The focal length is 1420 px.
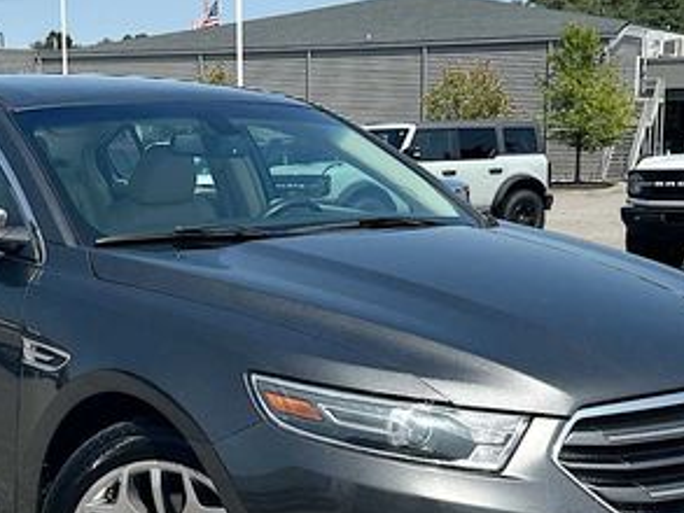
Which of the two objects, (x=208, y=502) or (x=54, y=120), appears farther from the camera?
(x=54, y=120)

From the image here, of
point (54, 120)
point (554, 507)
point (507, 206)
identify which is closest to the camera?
point (554, 507)

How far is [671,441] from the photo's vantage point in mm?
3418

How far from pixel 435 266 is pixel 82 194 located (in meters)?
1.11

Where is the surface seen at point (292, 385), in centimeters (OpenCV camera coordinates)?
(-12, 31, 340)

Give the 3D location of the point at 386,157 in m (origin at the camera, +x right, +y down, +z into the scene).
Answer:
(0.17, -0.37, 5.47)

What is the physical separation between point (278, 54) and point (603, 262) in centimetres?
5198

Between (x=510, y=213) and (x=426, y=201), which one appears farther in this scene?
(x=510, y=213)

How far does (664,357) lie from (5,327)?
1.86 meters

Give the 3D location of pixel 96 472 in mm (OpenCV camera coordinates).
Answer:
(-654, 576, 3743)

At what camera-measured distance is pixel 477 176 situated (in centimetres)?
2326

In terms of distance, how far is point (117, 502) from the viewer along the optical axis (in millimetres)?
3750

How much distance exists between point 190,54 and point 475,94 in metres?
15.3

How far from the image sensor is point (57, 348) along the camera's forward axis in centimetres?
393

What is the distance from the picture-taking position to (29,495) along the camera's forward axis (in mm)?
4025

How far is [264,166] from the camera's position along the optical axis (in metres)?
4.88

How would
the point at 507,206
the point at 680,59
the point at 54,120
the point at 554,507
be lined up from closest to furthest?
the point at 554,507 < the point at 54,120 < the point at 507,206 < the point at 680,59

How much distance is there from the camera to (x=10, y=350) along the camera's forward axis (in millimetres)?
4096

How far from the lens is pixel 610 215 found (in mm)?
29569

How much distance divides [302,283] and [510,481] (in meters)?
0.88

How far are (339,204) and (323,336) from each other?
138 centimetres

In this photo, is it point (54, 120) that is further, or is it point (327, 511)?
point (54, 120)

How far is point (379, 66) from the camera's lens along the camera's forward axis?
175ft
